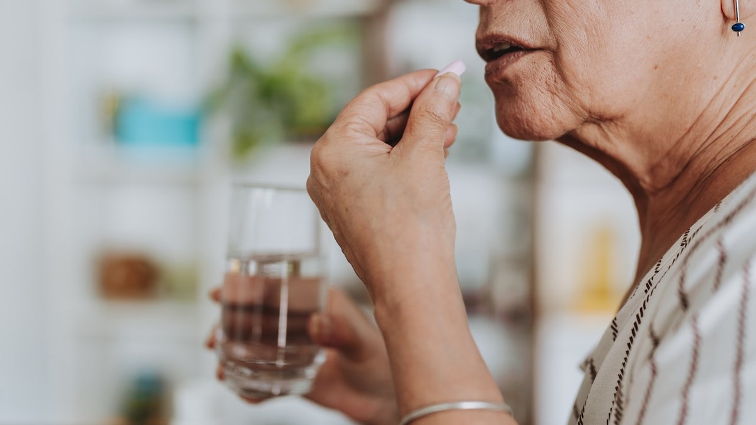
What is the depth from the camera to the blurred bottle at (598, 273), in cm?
229.1
